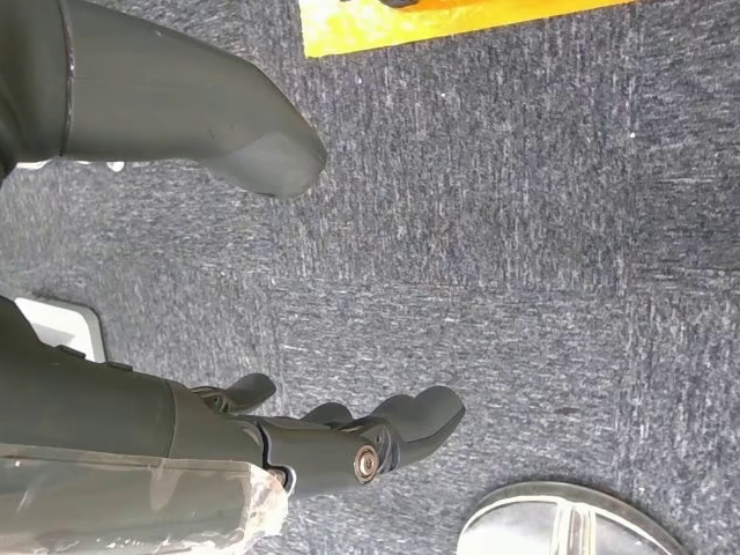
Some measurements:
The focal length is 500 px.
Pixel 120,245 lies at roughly 37.9 in from the camera.
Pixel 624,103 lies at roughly 21.6 in from the camera.
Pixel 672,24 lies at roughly 20.2 in from the camera.
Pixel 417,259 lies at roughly 27.5 in from the camera.
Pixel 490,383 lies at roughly 27.6 in from the camera.
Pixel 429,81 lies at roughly 24.7 in from the camera.
